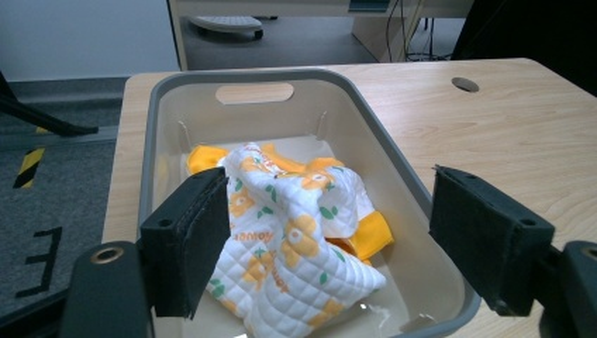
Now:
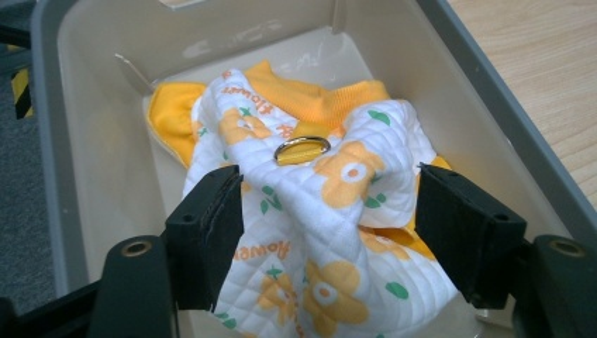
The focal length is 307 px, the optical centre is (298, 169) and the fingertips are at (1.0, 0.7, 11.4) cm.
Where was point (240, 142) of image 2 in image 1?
[252, 171]
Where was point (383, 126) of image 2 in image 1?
[339, 171]
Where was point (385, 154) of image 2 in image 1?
[337, 178]
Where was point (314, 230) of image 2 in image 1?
[294, 200]
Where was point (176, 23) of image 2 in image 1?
[222, 113]
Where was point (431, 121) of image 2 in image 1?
[373, 191]
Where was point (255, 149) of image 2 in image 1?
[261, 175]
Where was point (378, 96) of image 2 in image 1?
[339, 164]
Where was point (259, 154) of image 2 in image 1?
[264, 176]
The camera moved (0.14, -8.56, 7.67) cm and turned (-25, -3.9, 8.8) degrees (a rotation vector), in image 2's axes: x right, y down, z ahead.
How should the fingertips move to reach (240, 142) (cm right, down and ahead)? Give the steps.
In image 1: (252, 171)
Lens distortion: small
Without the rotation = (252, 171) rotated by (25, 3.9, -8.8) degrees = (260, 36)
Shift in y = 36 − 142 = -106 px
Pixels from centre = 36 − 169 = -133 px
Depth = (focal length × move down − pixels from centre × move ahead) / shift = (307 × (-8.56) − (-133) × 7.67) / (-106) = (-2627.92 − (-1020.11)) / (-106) = -1607.81 / (-106) = 15.2 cm
Right of the camera = (x − centre x) × depth / focal length = (240 − 298) × 15.2 / 307 = -2.9 cm
Down from the camera = (y − centre y) × depth / focal length = (142 − 169) × 15.2 / 307 = -1.3 cm
Offset = (right, down, depth) − fingertips = (-2.9, -1.3, 15.2) − (1.0, 0.7, 11.4) = (-3.9, -2.0, 3.8) cm
Between the fingers? no
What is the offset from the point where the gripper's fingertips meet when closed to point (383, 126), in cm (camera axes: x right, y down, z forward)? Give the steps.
In image 1: (339, 171)
Lens distortion: small
Without the rotation = (339, 171) rotated by (25, 3.9, -8.8) degrees = (355, 19)
Shift in y = 19 − 126 = -107 px
Pixels from centre = 19 − 169 = -150 px
Depth = (focal length × move down − pixels from centre × move ahead) / shift = (307 × (-8.56) − (-150) × 7.67) / (-107) = (-2627.92 − (-1150.5)) / (-107) = -1477.42 / (-107) = 13.8 cm
Right of the camera = (x − centre x) × depth / focal length = (383 − 298) × 13.8 / 307 = 3.8 cm
Down from the camera = (y − centre y) × depth / focal length = (126 − 169) × 13.8 / 307 = -1.9 cm
Offset = (right, down, depth) − fingertips = (3.8, -1.9, 13.8) − (1.0, 0.7, 11.4) = (2.8, -2.6, 2.4) cm
Between the fingers? no
